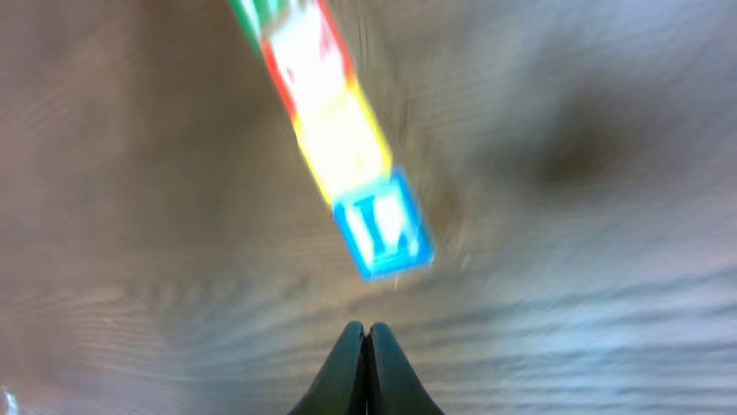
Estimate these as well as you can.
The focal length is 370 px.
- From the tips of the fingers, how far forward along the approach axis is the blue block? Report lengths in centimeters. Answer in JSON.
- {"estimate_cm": 4}
